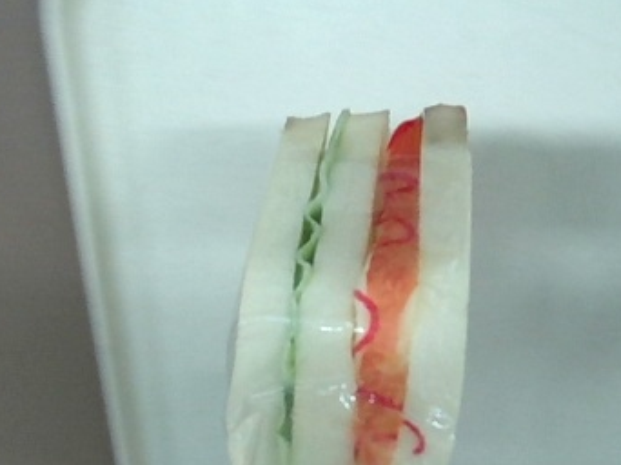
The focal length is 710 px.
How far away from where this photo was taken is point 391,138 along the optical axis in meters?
0.176

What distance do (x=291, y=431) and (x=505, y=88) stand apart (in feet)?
0.495

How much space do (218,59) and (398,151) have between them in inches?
3.97

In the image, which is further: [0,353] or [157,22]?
[0,353]

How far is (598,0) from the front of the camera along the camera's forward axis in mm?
226

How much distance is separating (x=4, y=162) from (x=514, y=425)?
217mm

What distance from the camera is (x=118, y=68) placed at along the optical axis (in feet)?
0.839

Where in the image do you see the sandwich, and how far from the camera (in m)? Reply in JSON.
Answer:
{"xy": [356, 420], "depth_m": 0.133}

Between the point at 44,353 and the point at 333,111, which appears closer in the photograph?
the point at 333,111

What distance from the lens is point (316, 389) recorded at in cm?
13.7

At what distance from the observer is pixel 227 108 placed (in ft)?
0.832

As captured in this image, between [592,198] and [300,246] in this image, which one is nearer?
[300,246]

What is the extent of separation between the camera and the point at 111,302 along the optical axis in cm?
27.9

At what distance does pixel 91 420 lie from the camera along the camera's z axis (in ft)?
0.982

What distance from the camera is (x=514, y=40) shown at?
233 millimetres

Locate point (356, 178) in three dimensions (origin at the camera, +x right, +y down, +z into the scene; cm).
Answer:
(1.1, -1.2, 16.7)

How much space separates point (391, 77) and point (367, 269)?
0.371 feet

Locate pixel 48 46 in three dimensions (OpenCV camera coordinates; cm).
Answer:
(-8.8, -6.2, 25.9)
